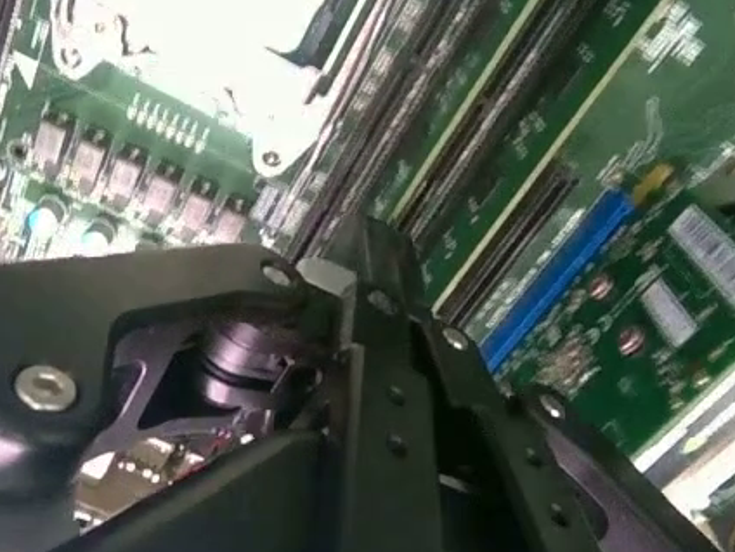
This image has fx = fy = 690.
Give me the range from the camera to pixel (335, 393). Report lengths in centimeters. 9.5 cm
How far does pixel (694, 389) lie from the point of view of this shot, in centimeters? 13.5 cm
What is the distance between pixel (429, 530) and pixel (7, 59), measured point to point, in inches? 6.3 in
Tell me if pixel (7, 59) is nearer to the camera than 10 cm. no
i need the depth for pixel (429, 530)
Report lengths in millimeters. 72 mm
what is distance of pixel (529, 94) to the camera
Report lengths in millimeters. 173 mm
